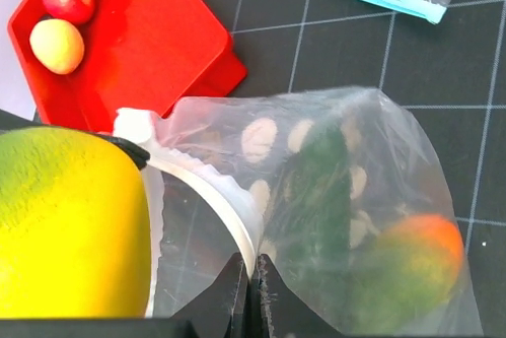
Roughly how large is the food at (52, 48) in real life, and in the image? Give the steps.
Actual span ≈ 8.0 cm
Endpoints: (40, 61), (74, 27)
Apparent span = sqrt((74 - 40)^2 + (61 - 27)^2) = 48 px
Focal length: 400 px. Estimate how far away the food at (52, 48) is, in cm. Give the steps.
Depth = focal length * actual span / apparent span = 400 * 8.0 / 48 = 66.7 cm
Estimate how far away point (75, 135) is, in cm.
11.0
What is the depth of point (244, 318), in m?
0.086
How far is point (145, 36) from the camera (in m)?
0.613
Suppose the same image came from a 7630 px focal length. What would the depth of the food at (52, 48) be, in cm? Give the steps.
Depth = focal length * actual span / apparent span = 7630 * 8.0 / 48 = 1271.7 cm
